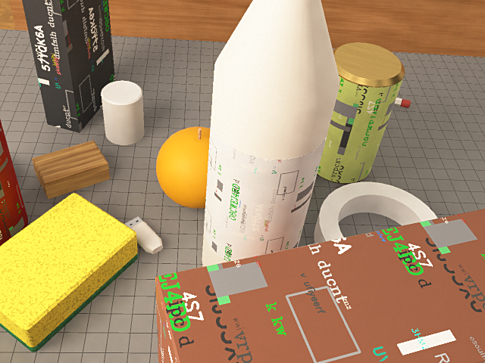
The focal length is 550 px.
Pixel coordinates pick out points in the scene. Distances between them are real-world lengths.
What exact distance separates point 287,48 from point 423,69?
46.4cm

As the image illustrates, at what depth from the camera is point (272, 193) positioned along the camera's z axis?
35.0cm

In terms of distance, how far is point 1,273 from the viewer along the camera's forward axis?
391 millimetres

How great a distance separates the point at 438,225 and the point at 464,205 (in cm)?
33.9

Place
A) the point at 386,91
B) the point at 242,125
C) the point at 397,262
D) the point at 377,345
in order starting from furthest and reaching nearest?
1. the point at 386,91
2. the point at 242,125
3. the point at 397,262
4. the point at 377,345

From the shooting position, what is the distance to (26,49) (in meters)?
0.651

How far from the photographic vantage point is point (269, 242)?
386 millimetres

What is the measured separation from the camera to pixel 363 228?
1.633 feet

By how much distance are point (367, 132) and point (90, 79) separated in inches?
10.79

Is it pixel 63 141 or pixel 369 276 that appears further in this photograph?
pixel 63 141

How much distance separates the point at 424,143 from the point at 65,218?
38.0cm

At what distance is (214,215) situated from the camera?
389 millimetres

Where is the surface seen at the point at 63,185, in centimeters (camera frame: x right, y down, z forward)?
(-15.9, 0.4, 48.6)

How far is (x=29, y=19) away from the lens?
47.5 centimetres

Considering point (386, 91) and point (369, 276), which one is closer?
point (369, 276)

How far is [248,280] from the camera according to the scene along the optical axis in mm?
193

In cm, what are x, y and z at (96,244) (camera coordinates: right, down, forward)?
(-11.1, 4.8, 41.6)
